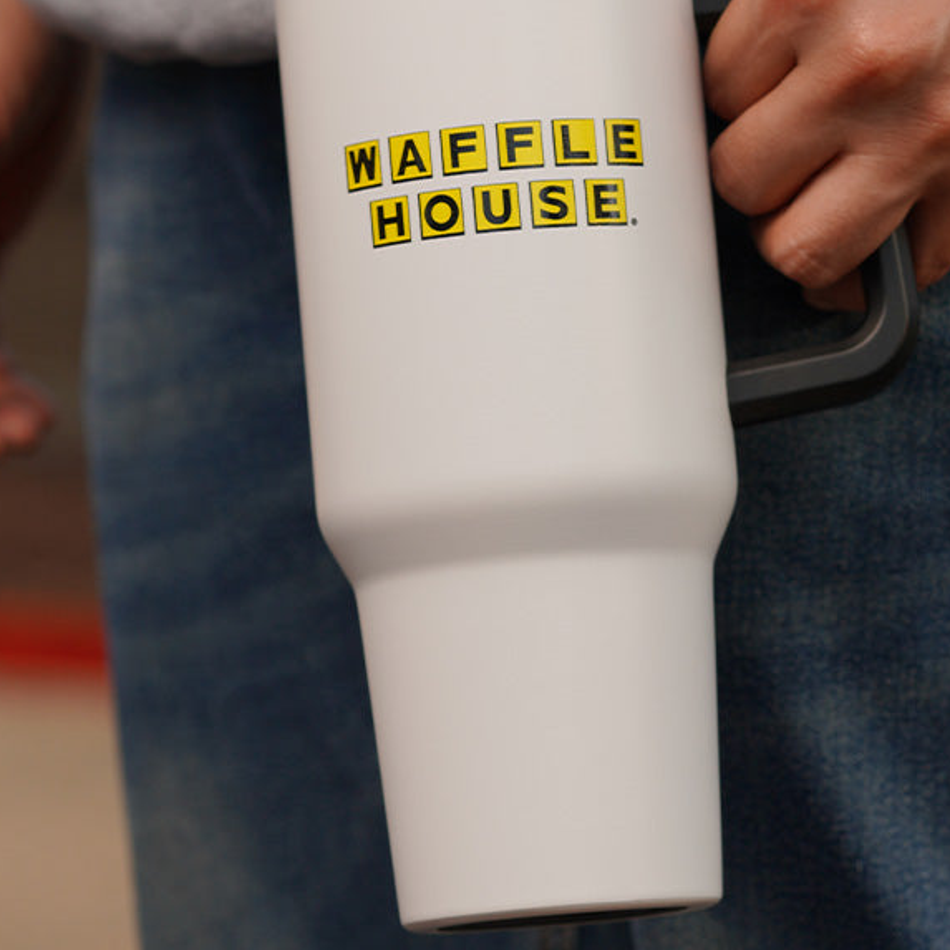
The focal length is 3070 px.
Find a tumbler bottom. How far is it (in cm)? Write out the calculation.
Pixel: (547, 738)
Endpoints: (539, 559), (557, 920)
Span in the image = sqrt((557 - 539)^2 + (920 - 559)^2) = 361 px
Actual span: about 8.3 cm
Depth = focal length * actual span / span in the image = 3070 * 8.3 / 361 = 70.6 cm
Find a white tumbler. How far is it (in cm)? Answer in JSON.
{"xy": [519, 327], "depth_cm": 68.9}
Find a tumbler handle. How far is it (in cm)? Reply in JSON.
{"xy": [839, 355], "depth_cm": 71.8}
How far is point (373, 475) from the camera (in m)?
0.705
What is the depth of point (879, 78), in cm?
69.0
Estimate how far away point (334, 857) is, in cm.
94.2
